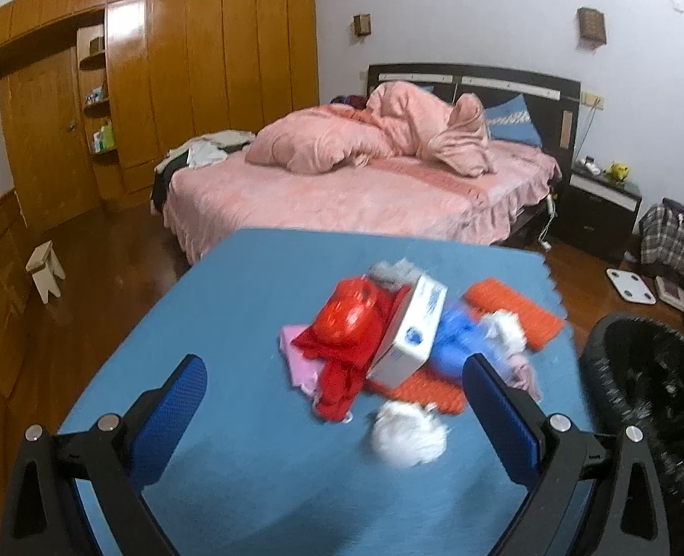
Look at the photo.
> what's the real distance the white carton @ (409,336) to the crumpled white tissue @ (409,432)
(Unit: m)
From the white carton @ (409,336) to the crumpled white tissue @ (409,432) it is 0.078 m.
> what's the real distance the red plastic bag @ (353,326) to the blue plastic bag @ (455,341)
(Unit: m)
From the red plastic bag @ (353,326) to the blue plastic bag @ (455,341) it is 0.097 m.
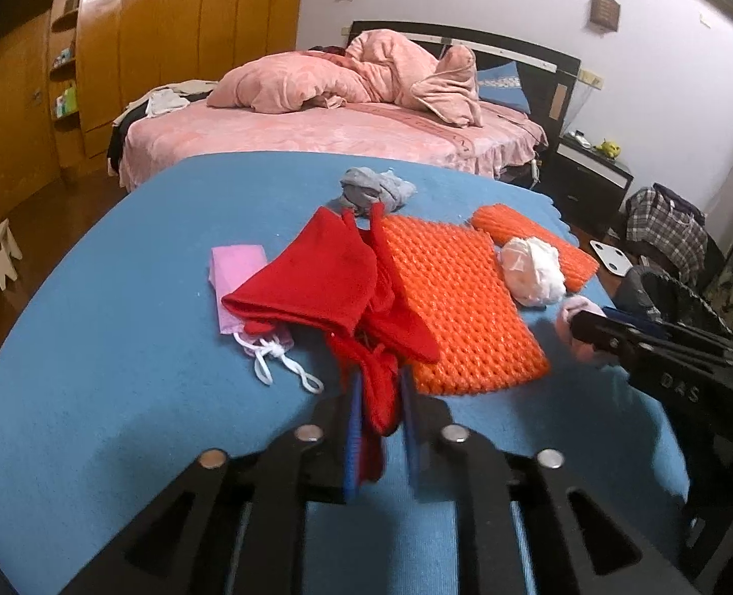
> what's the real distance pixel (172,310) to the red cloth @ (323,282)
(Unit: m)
From pixel (172,310) to the red cloth @ (323,282) it is 0.113 m.
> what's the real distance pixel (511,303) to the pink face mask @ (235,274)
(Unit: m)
From pixel (511,303) to the pink face mask @ (235,274) it is 0.186 m.
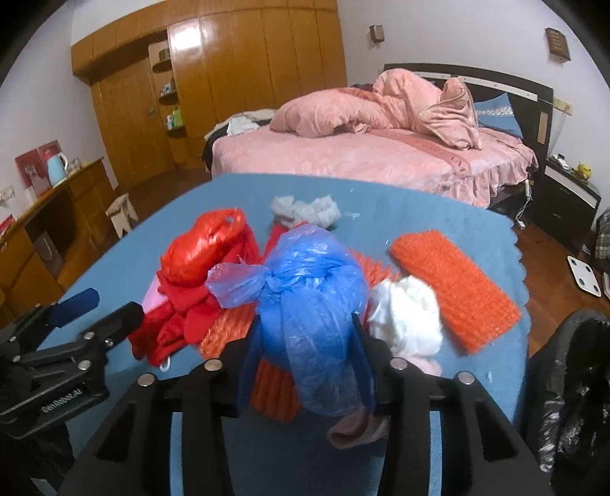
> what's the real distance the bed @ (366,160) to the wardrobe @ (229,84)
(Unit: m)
From the bed @ (366,160) to the wardrobe @ (229,84) it is 2.675 m.
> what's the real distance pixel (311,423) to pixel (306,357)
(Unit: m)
From pixel (311,423) to pixel (306,357) it is 0.060 m.
